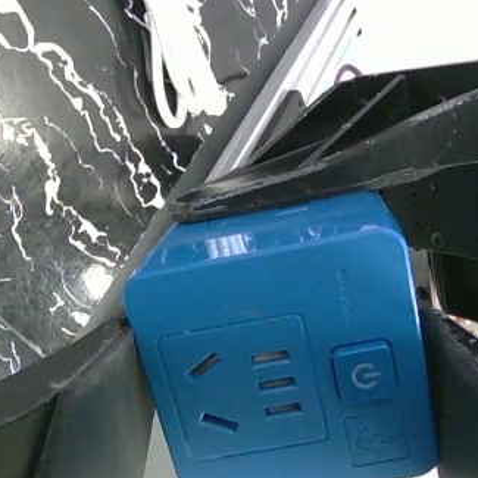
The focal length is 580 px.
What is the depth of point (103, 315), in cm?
38.6
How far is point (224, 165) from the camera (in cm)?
49.7
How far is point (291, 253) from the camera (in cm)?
11.4
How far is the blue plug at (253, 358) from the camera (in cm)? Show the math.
Physical size ≈ 5.7 cm
Opposite edges: (147, 377), (418, 329)
Apparent size = √((418 − 147)² + (377 − 329)²) = 275 px
Distance from the camera = focal length × physical size ÷ apparent size = 580 × 5.7 ÷ 275 = 12.0 cm
